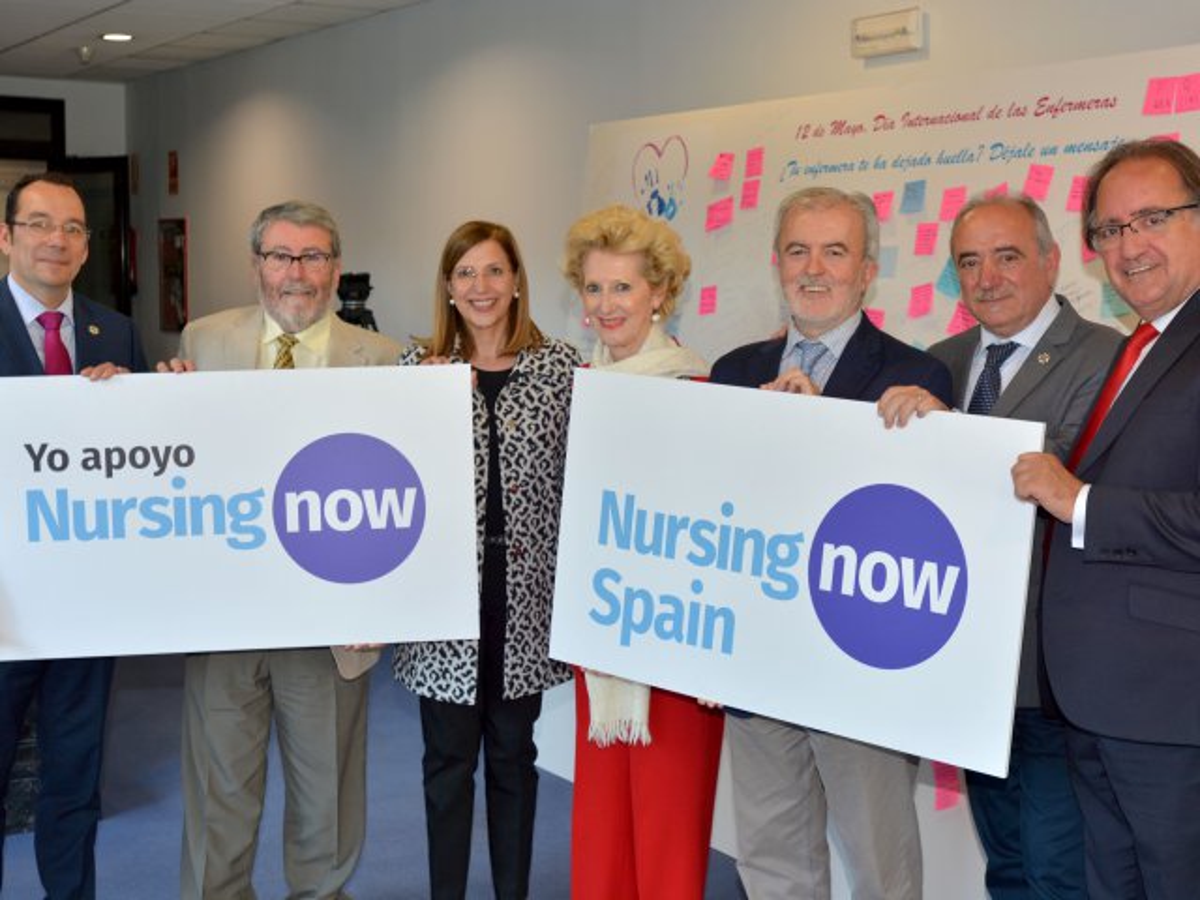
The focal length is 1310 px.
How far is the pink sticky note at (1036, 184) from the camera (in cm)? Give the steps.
Endpoints: (1047, 164), (1037, 200)
True span ≈ 11.1 cm
Apparent span = √((1047 − 1037)² + (200 − 164)²) = 37 px
Distance from the camera = focal length × true span ÷ apparent span = 1310 × 11.1 ÷ 37 = 393.0 cm
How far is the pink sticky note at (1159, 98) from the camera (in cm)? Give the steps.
Endpoints: (1159, 77), (1159, 115)
True span ≈ 10.4 cm
Apparent span = 115 − 77 = 38 px
Distance from the camera = focal length × true span ÷ apparent span = 1310 × 10.4 ÷ 38 = 358.5 cm
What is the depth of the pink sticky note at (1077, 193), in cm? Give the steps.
Endpoints: (1080, 175), (1072, 212)
True span ≈ 10.9 cm
Apparent span = √((1080 − 1072)² + (212 − 175)²) = 38 px
Distance from the camera = focal length × true span ÷ apparent span = 1310 × 10.9 ÷ 38 = 375.8 cm
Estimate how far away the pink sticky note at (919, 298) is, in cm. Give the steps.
Endpoints: (920, 284), (920, 317)
True span ≈ 10.7 cm
Apparent span = 317 − 284 = 33 px
Distance from the camera = focal length × true span ÷ apparent span = 1310 × 10.7 ÷ 33 = 424.8 cm
